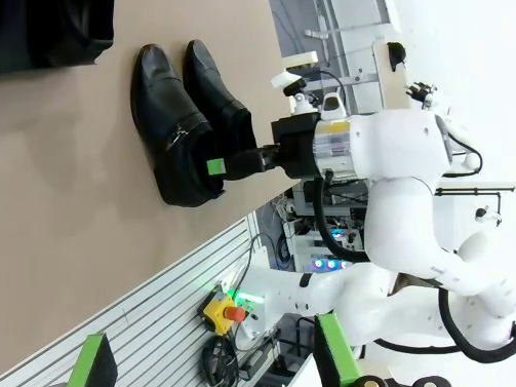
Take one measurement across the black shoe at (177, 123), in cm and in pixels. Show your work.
Actual size ≈ 10.2 cm
Endpoints: (142, 137), (202, 114)
Apparent size = √((202 − 142)² + (137 − 114)²) = 64 px
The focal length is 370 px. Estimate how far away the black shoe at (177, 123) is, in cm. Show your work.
Depth = focal length × actual size / apparent size = 370 × 10.2 / 64 = 59.0 cm
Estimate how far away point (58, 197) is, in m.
0.472
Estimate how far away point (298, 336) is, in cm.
296.6
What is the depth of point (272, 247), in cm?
277.8
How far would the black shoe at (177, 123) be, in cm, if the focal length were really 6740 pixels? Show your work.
Depth = focal length × actual size / apparent size = 6740 × 10.2 / 64 = 1074.2 cm
